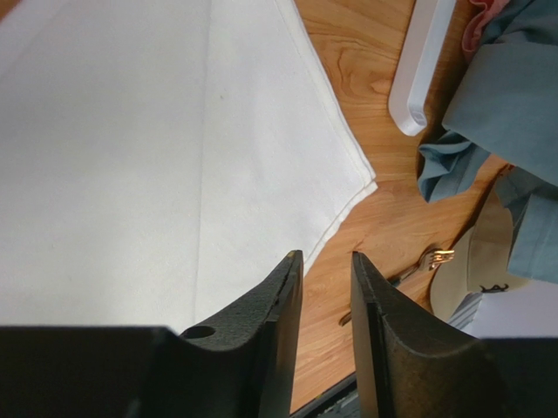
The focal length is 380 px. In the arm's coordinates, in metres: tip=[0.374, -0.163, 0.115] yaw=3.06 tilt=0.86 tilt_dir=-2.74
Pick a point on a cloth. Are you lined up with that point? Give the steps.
Cloth: at (156, 165)
Going straight down, the gripper lands at: (191, 177)
Offset right in the image: about -0.018 m
Offset up in the image: about 0.014 m
Image right, in the arm's axes = (cos(yaw), sin(yaw)) = (cos(3.06), sin(3.06)) = (-0.997, 0.082)
Image up, in the arm's axes = (-sin(yaw), cos(yaw)) = (-0.082, -0.997)
Move = offset right * image right + offset up * image up = -0.018 * (-0.997, 0.082) + 0.014 * (-0.082, -0.997) = (0.017, -0.015) m
Target = tip + move = (0.374, -0.163) + (0.017, -0.015) = (0.391, -0.178) m
Length of the move = sqrt(0.017^2 + (-0.015)^2) = 0.023 m
Lined up (within 0.02 m)? 0.023 >= 0.02, so no
